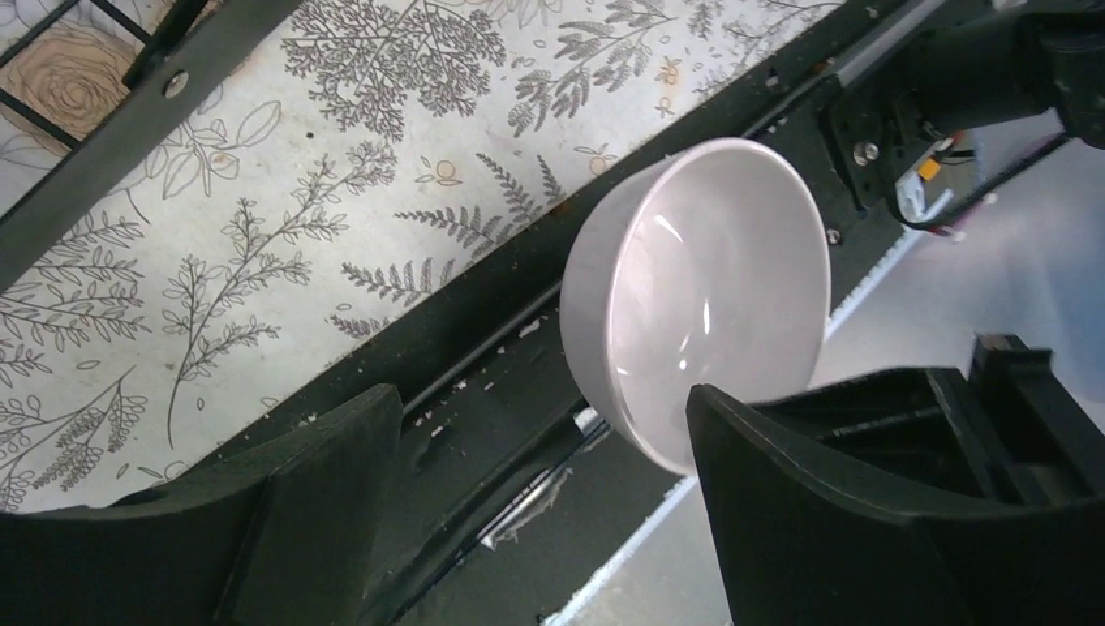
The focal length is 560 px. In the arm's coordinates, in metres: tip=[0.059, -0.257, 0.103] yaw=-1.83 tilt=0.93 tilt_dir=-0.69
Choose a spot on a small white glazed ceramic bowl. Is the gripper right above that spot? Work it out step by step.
Small white glazed ceramic bowl: pixel (696, 287)
Going straight down, the gripper lands at: (435, 351)
Gap right in the picture ≈ 0.090 m
Gap up in the picture ≈ 0.028 m
Picture right, in the arm's axes = (cos(yaw), sin(yaw)) = (cos(-1.83), sin(-1.83)) = (-0.256, -0.967)
Picture up, in the arm's axes = (-sin(yaw), cos(yaw)) = (0.967, -0.256)
Move = gap right · picture right + gap up · picture up = 0.090 · (-0.256, -0.967) + 0.028 · (0.967, -0.256) = (0.004, -0.094) m
Goal = tip + move = (0.059, -0.257) + (0.004, -0.094) = (0.063, -0.351) m
Length of the move = √(0.004² + (-0.094)²) = 0.094 m
Lined up (within 0.02 m)? 0.094 ≥ 0.02, so no
